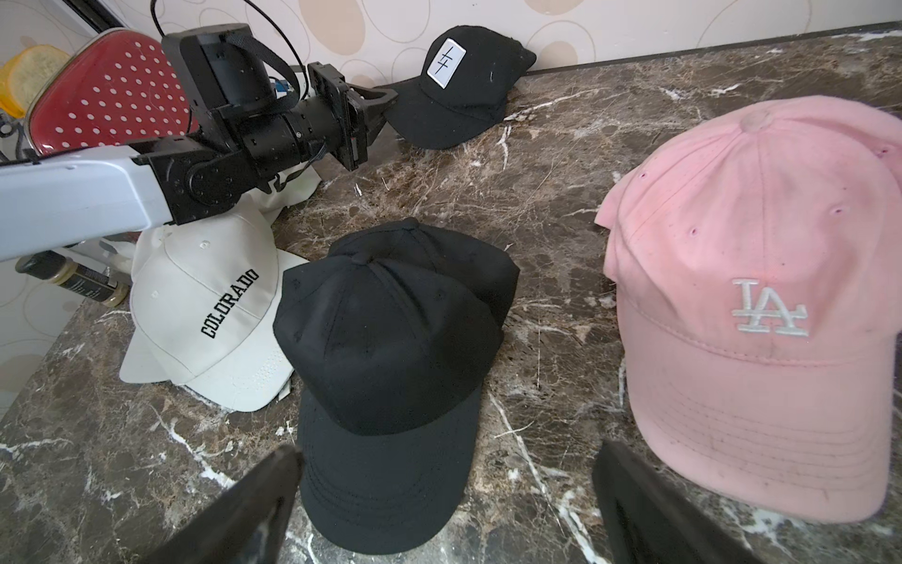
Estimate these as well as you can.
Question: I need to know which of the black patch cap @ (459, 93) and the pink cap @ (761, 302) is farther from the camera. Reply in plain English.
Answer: It's the black patch cap.

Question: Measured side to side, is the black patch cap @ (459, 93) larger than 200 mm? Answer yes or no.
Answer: no

